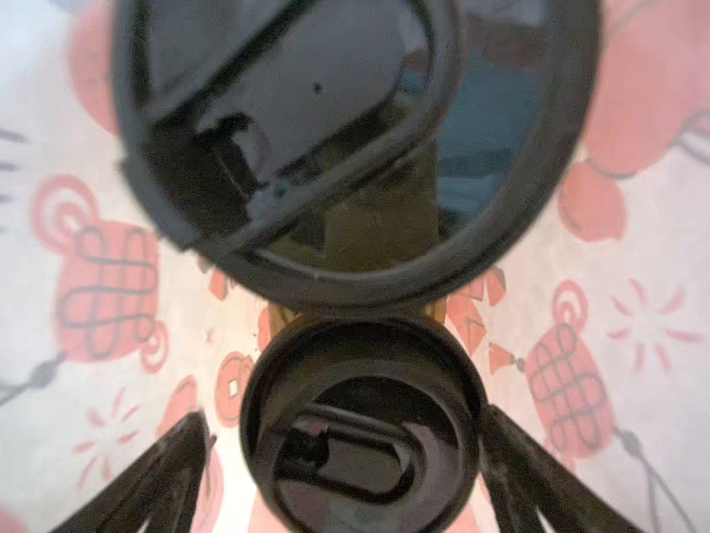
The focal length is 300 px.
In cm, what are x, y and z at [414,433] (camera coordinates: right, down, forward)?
(1.7, 4.6, 9.2)

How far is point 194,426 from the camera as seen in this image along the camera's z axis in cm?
8.8

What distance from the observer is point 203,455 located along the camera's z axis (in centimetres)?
9.4

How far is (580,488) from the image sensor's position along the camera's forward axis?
6.5cm

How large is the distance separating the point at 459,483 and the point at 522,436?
27mm

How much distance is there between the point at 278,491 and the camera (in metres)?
0.09

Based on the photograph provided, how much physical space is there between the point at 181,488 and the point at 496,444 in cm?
8.8

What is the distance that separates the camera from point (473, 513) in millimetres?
241

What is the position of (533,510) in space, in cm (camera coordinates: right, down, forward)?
(4.4, 5.7, 7.9)

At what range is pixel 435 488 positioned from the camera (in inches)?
3.72

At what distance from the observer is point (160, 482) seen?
73 millimetres

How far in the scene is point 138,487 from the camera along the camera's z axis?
66 millimetres

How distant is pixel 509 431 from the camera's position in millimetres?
84

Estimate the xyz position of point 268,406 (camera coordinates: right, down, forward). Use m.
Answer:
(-0.027, 0.040, 0.093)
